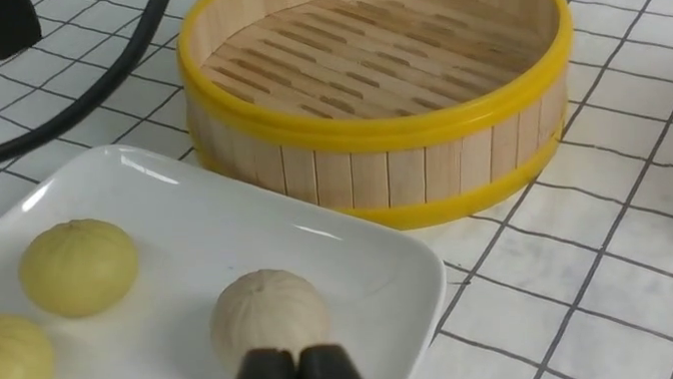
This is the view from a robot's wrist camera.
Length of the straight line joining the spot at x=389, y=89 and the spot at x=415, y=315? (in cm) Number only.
17.1

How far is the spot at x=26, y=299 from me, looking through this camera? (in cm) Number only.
44.8

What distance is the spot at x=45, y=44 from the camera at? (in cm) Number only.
70.2

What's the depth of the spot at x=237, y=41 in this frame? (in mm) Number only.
579

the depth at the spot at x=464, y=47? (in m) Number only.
0.568

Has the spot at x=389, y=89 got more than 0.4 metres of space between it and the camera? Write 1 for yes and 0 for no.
1

